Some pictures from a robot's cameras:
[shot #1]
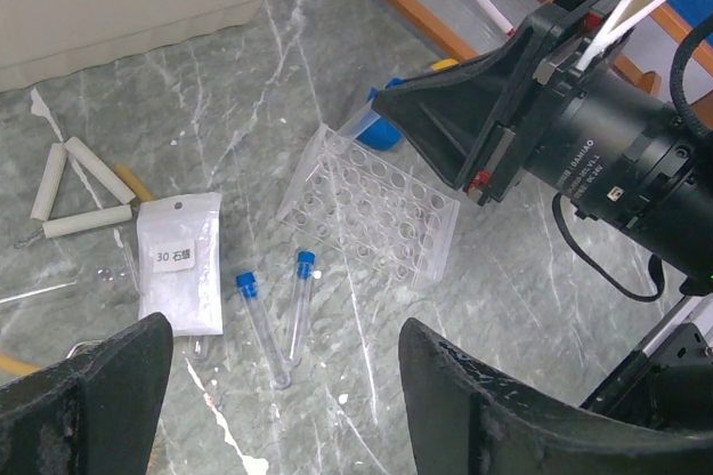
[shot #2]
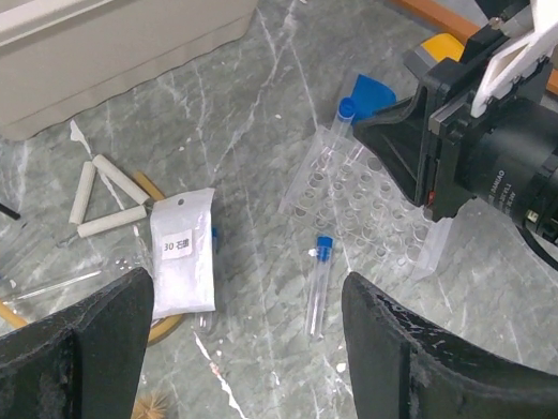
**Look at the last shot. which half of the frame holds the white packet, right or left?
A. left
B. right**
A. left

